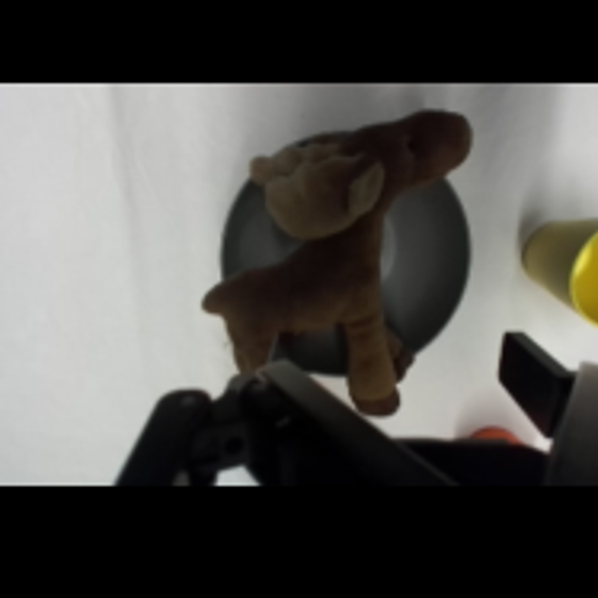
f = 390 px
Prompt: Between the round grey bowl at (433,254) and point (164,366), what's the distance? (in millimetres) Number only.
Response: 251

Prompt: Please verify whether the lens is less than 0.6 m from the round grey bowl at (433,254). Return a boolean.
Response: true

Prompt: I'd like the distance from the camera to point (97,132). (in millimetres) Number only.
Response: 305

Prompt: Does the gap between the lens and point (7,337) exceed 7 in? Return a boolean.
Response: true

